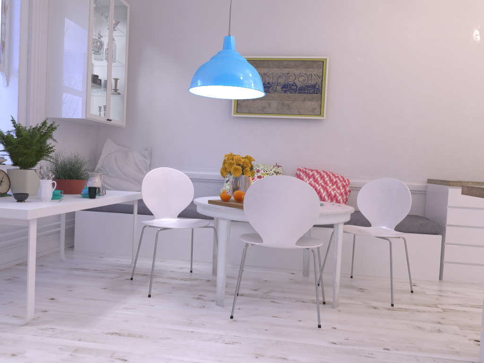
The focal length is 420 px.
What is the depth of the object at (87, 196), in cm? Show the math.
Opposite edges: (80, 195), (98, 196)
True size ≈ 12.9 cm
Size in pixels = √((98 - 80)² + (196 - 195)²) = 18 px
Depth = focal length × true size / size in pixels = 420 × 12.9 / 18 = 301.0 cm
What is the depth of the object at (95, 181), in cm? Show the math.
Opposite edges: (87, 181), (101, 181)
True size ≈ 12.5 cm
Size in pixels = 101 - 87 = 14 px
Depth = focal length × true size / size in pixels = 420 × 12.5 / 14 = 375.0 cm
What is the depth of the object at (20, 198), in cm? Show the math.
Opposite edges: (13, 196), (28, 196)
True size ≈ 8.8 cm
Size in pixels = 28 - 13 = 15 px
Depth = focal length × true size / size in pixels = 420 × 8.8 / 15 = 246.4 cm
